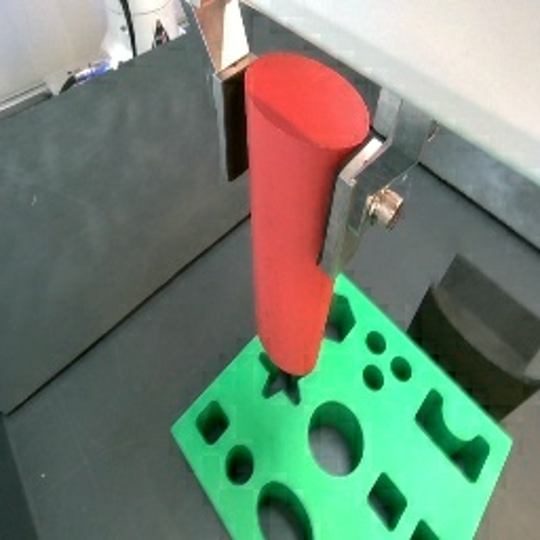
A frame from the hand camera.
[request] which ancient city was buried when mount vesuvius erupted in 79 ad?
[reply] pompeii
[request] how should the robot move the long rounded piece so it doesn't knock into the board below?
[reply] lift it straight up first
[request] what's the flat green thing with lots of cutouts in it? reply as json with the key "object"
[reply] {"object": "shape sorting board"}
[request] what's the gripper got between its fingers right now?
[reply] a red cylinder
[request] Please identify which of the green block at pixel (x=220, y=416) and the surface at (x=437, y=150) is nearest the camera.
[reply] The green block at pixel (x=220, y=416) is nearer the lens.
